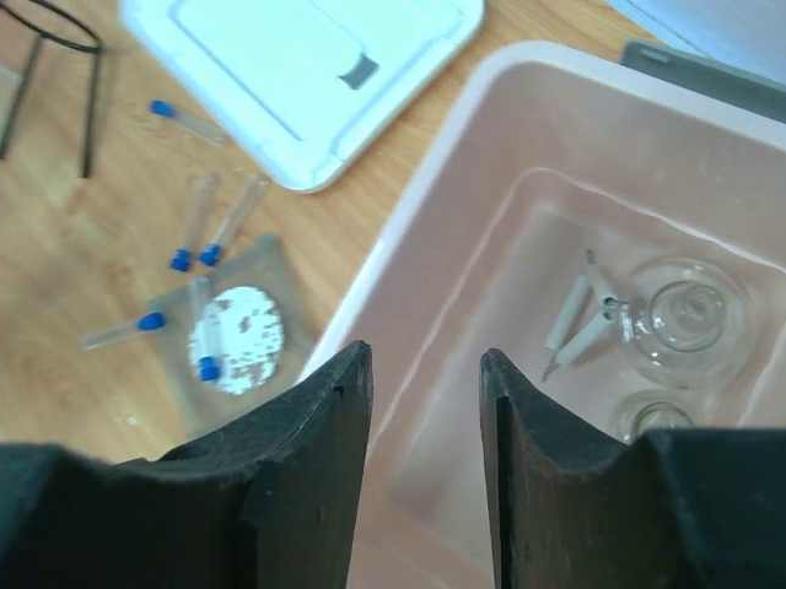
### Which image direction, left or right, takes a centred tool away from the white disc?
Right

### With the camera held level facing north, which way from centre lies the white disc, west or east?
West

